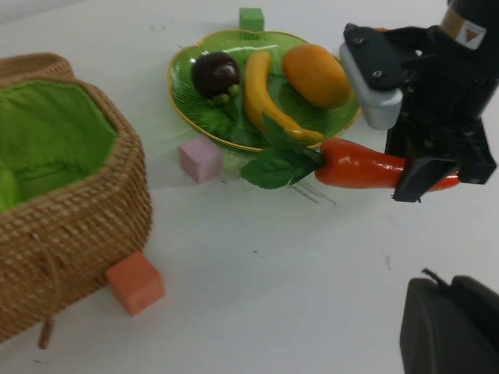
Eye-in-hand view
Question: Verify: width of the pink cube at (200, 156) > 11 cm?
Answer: nope

